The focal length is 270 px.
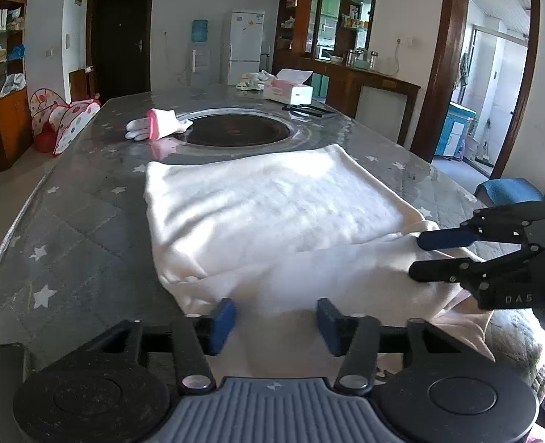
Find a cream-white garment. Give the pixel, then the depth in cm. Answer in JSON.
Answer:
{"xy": [274, 209], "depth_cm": 26.7}

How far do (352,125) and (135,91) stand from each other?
430.8cm

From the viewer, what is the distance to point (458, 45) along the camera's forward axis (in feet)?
4.796

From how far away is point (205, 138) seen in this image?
17.53 inches

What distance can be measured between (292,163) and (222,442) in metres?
0.323

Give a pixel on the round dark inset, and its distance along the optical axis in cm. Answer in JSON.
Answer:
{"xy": [237, 131], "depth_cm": 49.0}

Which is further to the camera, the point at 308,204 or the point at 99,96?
the point at 99,96

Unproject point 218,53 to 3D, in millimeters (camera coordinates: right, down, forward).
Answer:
(-857, -2678, 3594)

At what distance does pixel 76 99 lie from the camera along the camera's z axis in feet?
8.767

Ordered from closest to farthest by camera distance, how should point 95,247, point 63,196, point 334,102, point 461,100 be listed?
point 95,247 → point 63,196 → point 334,102 → point 461,100

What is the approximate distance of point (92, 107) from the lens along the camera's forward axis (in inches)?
84.73

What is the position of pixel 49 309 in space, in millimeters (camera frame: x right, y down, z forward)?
(-176, 65, 148)

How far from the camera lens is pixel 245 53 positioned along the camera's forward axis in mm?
3475

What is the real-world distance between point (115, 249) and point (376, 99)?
8.994 ft

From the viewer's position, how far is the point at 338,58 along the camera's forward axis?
82.11 inches

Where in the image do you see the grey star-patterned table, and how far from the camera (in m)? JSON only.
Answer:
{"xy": [85, 217], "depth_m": 0.242}

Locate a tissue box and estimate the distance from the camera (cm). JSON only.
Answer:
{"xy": [290, 90], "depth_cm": 66.9}

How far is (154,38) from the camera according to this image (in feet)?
10.475

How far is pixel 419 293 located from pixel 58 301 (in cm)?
28.4

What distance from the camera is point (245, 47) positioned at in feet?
11.198

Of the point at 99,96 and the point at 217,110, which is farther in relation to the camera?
the point at 99,96
